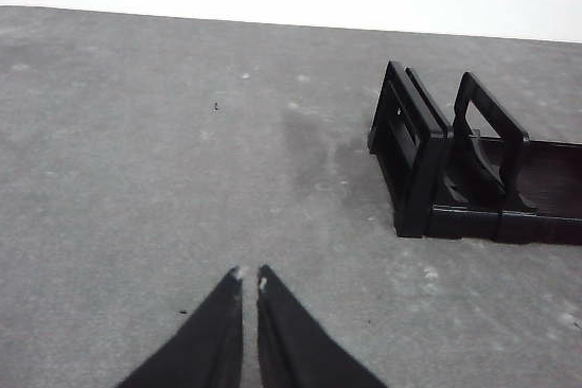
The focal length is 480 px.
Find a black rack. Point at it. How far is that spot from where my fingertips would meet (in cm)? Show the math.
Where the fingertips would meet: at (254, 282), depth ≈ 12.3 cm
Black rack: at (508, 188), depth ≈ 32.1 cm
Ahead = object depth − fingertip depth = 32.1 − 12.3 = 19.8 cm
Right of the fingertips ≈ 17.0 cm
Down from the fingertips ≈ -1.5 cm
Total distance = √(ahead² + right² + down²) = √(19.8² + 17.0² + (-1.5)²) = 26.1 cm
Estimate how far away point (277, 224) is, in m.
0.323
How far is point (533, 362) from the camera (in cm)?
24.6
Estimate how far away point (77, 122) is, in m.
0.421
